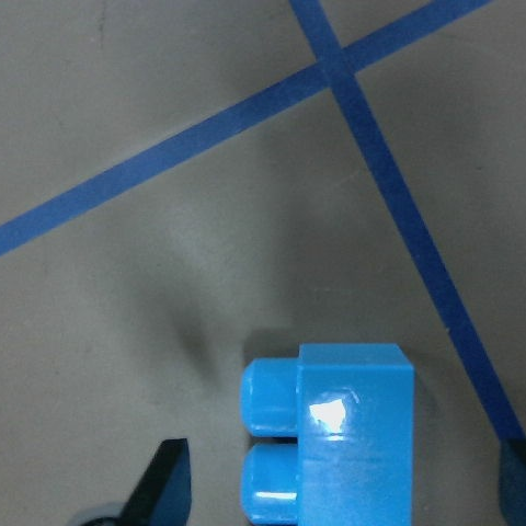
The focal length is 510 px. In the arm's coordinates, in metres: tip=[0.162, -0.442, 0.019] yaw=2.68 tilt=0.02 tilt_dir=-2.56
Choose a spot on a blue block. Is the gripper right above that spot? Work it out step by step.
Blue block: pixel (345, 473)
Going straight down, the gripper lands at: (347, 446)
Gap right in the image ≈ -0.001 m
Gap up in the image ≈ -0.004 m
Image right, in the arm's axes = (cos(yaw), sin(yaw)) = (cos(2.68), sin(2.68)) = (-0.895, 0.445)
Image up, in the arm's axes = (-sin(yaw), cos(yaw)) = (-0.445, -0.895)
Move = gap right · image right + gap up · image up = -0.001 · (-0.895, 0.445) + (-0.004) · (-0.445, -0.895) = (0.003, 0.003) m
Target = tip + move = (0.162, -0.442) + (0.003, 0.003) = (0.165, -0.439) m
Distance to move = √(0.003² + 0.003²) = 0.004 m
Lined up (within 0.02 m)? 0.004 < 0.02, so yes
